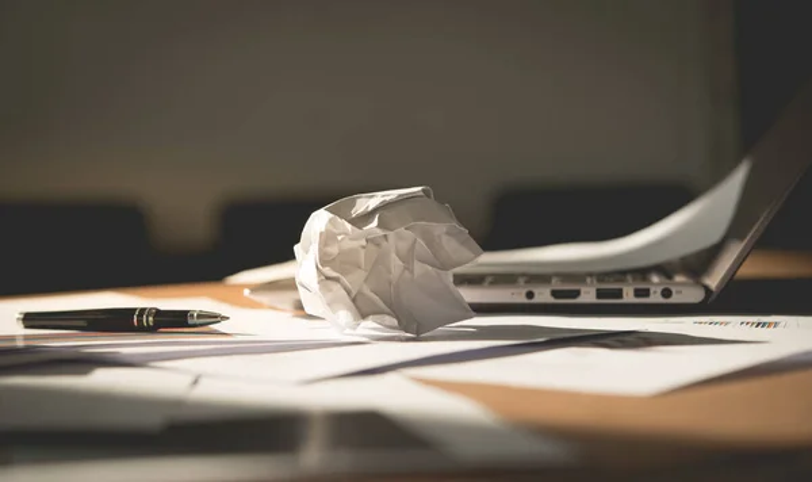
Operator: What depth does the camera see the black pen at pixel (121,318) at? I need it in cm. Format: JSON
Robot: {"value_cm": 61.9}
Operator: i need the depth for the crumpled paper ball at pixel (385,261)
I need it in cm. Format: JSON
Robot: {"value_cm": 62.2}
Operator: how far apart the laptop keyboard at pixel (562,278) and point (425,224)
I need it in cm. Format: JSON
Robot: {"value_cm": 14.0}
Operator: the depth at the laptop keyboard at pixel (562,278)? I need it in cm. Format: JSON
Robot: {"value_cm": 72.6}
Operator: Can you estimate how far the black pen at pixel (121,318) is from the crumpled paper ball at pixel (385,261)? I need it in cm. Format: JSON
Robot: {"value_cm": 13.5}
